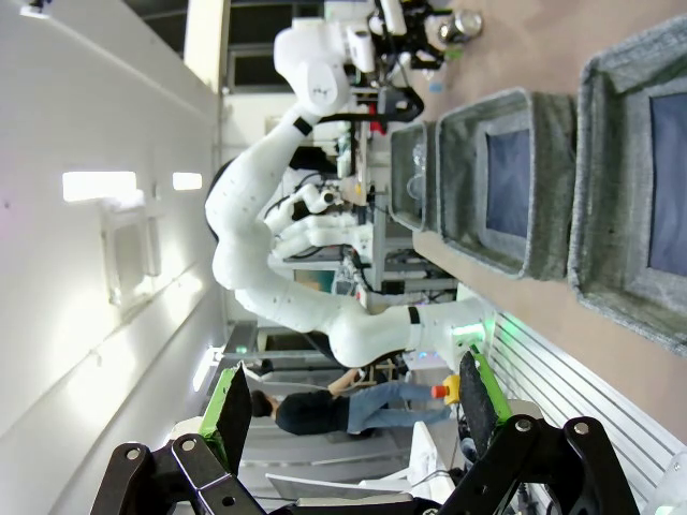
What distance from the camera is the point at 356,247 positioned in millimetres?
2500

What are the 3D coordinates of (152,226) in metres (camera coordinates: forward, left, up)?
(3.256, 1.694, 0.362)

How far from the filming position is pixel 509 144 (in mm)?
540

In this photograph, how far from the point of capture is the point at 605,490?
6.6 centimetres

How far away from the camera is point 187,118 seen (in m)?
4.235

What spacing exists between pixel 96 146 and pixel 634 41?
2.887 metres

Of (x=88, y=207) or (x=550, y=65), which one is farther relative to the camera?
(x=88, y=207)

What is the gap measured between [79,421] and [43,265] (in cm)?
94.1

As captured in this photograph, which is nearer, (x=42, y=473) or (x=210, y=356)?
(x=42, y=473)

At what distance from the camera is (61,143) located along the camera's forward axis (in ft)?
6.051

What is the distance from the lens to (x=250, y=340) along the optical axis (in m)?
5.119

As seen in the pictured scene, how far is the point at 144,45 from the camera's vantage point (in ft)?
9.377

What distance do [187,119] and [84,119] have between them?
2306 mm

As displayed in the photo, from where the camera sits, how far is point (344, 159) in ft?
8.249

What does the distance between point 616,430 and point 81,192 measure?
2.740 m

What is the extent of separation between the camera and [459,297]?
1.105 metres

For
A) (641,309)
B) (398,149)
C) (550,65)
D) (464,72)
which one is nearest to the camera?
(641,309)

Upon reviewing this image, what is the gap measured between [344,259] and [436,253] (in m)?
2.012

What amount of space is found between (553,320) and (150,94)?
3787 mm

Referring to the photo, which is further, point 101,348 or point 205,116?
point 205,116

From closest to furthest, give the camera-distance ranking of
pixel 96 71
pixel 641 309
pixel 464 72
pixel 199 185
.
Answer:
pixel 641 309, pixel 464 72, pixel 96 71, pixel 199 185

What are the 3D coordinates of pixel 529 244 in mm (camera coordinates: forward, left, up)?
(390, -202, 25)

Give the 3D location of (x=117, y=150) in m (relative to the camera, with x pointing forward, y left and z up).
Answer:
(2.593, 1.718, 0.894)
